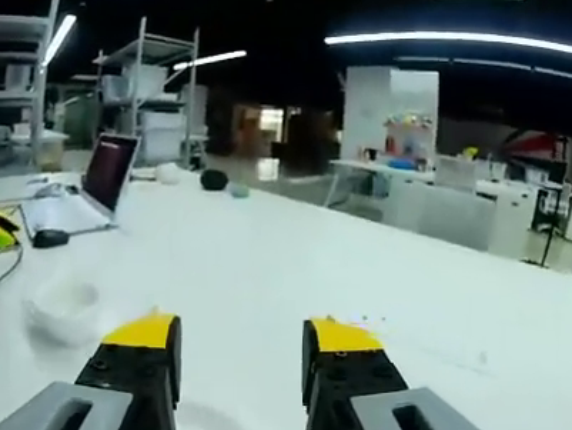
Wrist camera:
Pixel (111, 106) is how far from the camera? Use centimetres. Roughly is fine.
Looks like 293 cm.
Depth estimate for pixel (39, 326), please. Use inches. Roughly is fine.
Depth: 12 in.
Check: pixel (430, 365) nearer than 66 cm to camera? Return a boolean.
true
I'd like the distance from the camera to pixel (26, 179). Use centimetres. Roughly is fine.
The camera is 106 cm from pixel (26, 179).
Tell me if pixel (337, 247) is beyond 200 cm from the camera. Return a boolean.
false
